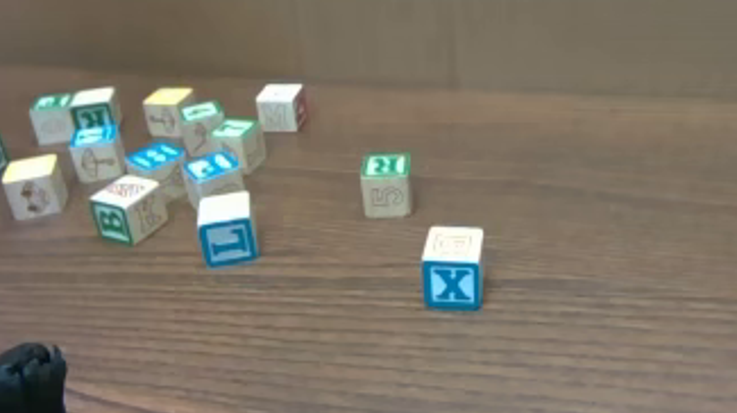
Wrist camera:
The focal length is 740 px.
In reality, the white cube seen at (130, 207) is five centimetres wide.
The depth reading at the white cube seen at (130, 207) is forty-four centimetres.
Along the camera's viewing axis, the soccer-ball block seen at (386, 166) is forty-seven centimetres out.
